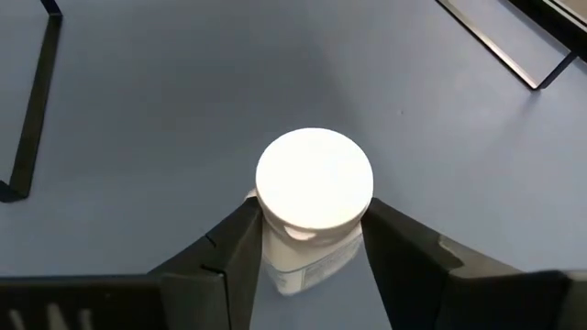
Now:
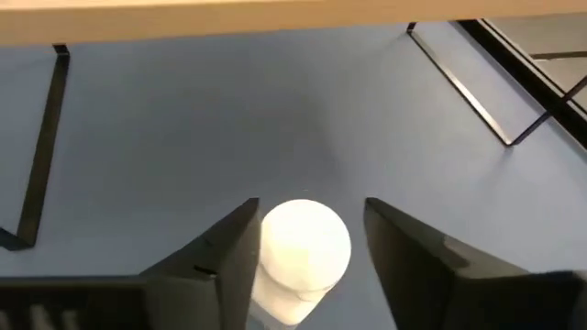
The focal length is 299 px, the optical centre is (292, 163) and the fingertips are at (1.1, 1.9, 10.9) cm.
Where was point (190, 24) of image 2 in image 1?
out of view
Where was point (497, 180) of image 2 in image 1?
[523, 125]
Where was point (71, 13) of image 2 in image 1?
out of view
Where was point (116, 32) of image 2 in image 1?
out of view
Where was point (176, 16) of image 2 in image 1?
out of view
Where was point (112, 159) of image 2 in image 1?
[107, 113]
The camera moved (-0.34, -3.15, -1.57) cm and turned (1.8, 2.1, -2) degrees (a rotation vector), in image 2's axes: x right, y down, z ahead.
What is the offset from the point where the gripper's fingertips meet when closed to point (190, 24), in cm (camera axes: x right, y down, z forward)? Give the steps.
Same point in image 1: out of view, so can't triangulate
Depth ≈ 10.3 cm
Right of the camera = (x − centre x) × depth / focal length = (190 − 292) × 10.3 / 299 = -3.5 cm
Down from the camera = (y − centre y) × depth / focal length = (24 − 163) × 10.3 / 299 = -4.8 cm
Offset = (right, down, depth) − fingertips = (-3.5, -4.8, 10.3) − (1.1, 1.9, 10.9) = (-4.6, -6.7, -0.6) cm
Would closing now pinch that exact spot? no
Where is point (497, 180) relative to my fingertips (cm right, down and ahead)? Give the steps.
Same point in image 1: (523, 125)
Lens distortion: small
Corrected for the turn = (523, 125) rotated by (-1.8, -2.1, 2) degrees = (506, 143)
Shift in y = 143 − 180 = -37 px
Pixels from centre = 143 − 163 = -20 px
Depth = (focal length × move down − pixels from centre × move ahead) / shift = (299 × (-3.15) − (-20) × (-1.57)) / (-37) = (-941.85 − 31.4) / (-37) = -973.25 / (-37) = 26.3 cm
Right of the camera ≈ 18.3 cm
Down from the camera ≈ 1.5 cm
Offset = (right, down, depth) − fingertips = (18.3, 1.5, 26.3) − (1.1, 1.9, 10.9) = (17.2, -0.4, 15.4) cm
Would closing now pinch that exact spot? no
